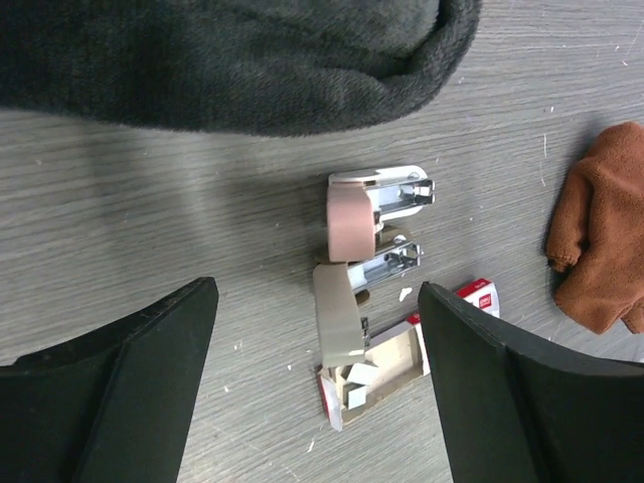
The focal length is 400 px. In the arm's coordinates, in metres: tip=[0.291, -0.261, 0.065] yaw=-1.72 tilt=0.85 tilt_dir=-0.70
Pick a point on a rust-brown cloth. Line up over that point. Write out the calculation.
Rust-brown cloth: pixel (596, 238)
Where the gripper would land: (265, 261)
Offset right in the picture ≈ 0.247 m
Offset up in the picture ≈ -0.004 m
Picture right, in the arm's axes = (cos(yaw), sin(yaw)) = (cos(-1.72), sin(-1.72)) = (-0.149, -0.989)
Picture up, in the arm's axes = (-sin(yaw), cos(yaw)) = (0.989, -0.149)
Move = offset right × picture right + offset up × picture up = 0.247 × (-0.149, -0.989) + (-0.004) × (0.989, -0.149) = (-0.041, -0.244) m
Target = tip + move = (0.291, -0.261) + (-0.041, -0.244) = (0.250, -0.505) m
Length of the move = √((-0.041)² + (-0.244)²) = 0.247 m
Lined up before moving (within 0.02 m)? 0.247 ≥ 0.02, so no
